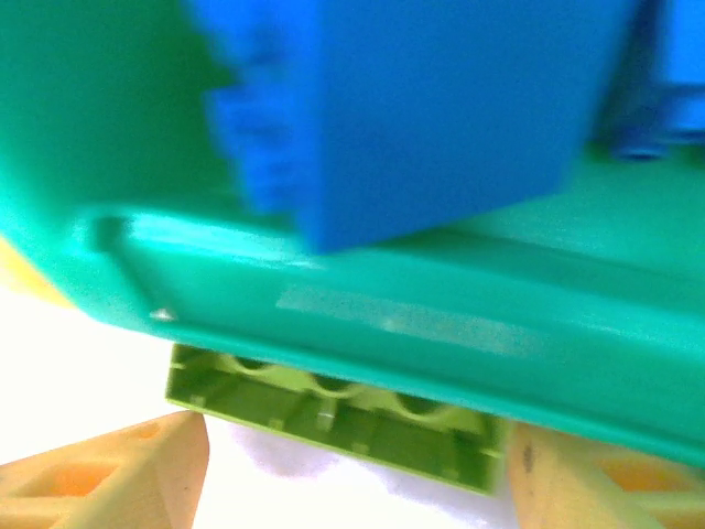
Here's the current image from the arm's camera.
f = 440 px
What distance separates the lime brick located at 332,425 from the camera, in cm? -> Roughly 8.4 centimetres from the viewpoint.
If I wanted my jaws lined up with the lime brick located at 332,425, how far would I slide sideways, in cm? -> Best guess: 0.5 centimetres to the left.
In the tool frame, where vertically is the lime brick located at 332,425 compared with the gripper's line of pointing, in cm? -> Should be 0.9 centimetres up.
